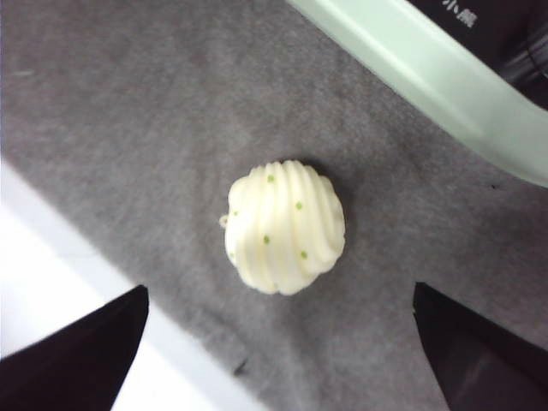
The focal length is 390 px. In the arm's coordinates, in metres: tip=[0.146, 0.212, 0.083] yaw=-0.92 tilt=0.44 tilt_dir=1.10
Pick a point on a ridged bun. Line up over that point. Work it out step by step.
Ridged bun: pixel (284, 226)
Going straight down, the gripper lands at: (300, 278)
Gap right in the image ≈ -0.006 m
Gap up in the image ≈ 0.021 m
Image right, in the arm's axes = (cos(yaw), sin(yaw)) = (cos(-0.92), sin(-0.92)) = (0.606, -0.796)
Image up, in the arm's axes = (-sin(yaw), cos(yaw)) = (0.796, 0.606)
Move = gap right · image right + gap up · image up = -0.006 · (0.606, -0.796) + 0.021 · (0.796, 0.606) = (0.013, 0.018) m
Goal = tip + move = (0.146, 0.212) + (0.013, 0.018) = (0.159, 0.230) m
Distance to move = √(0.013² + 0.018²) = 0.022 m
Lined up already (within 0.02 m)? 0.022 ≥ 0.02, so no
